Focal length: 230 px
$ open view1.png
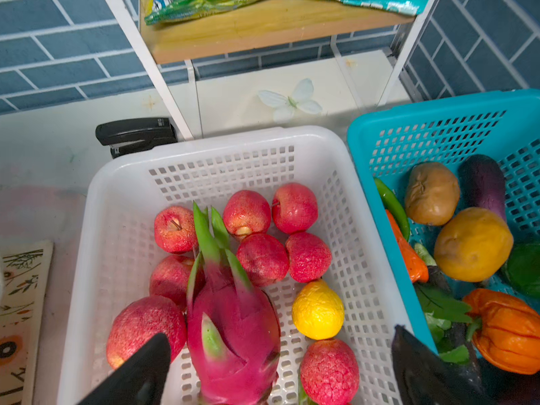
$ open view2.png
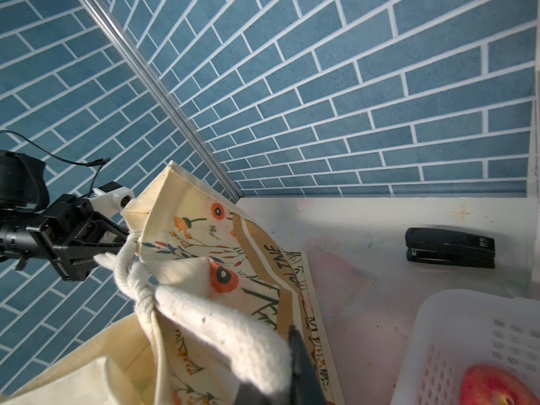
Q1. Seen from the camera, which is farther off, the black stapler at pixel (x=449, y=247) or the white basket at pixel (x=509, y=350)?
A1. the black stapler

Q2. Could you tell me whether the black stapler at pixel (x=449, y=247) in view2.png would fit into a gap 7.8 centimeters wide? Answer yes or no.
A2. yes

